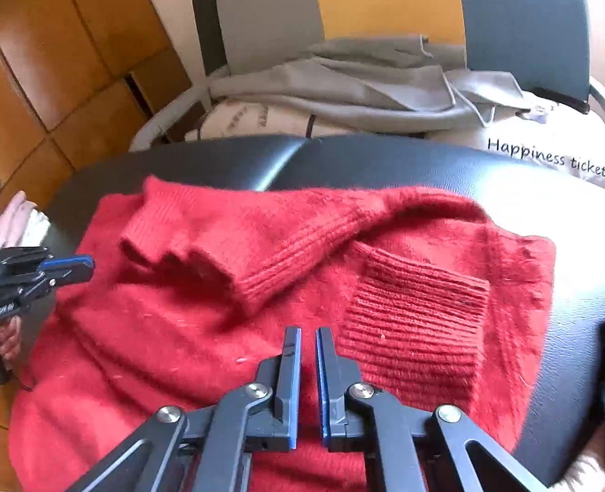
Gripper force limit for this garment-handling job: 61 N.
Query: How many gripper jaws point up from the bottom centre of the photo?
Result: Two gripper jaws point up from the bottom centre.
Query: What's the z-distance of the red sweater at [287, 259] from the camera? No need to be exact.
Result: 14 centimeters
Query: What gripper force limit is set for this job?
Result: 61 N
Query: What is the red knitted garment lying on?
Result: The red knitted garment is lying on a black padded surface.
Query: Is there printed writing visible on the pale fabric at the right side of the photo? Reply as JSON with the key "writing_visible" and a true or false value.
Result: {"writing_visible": true}
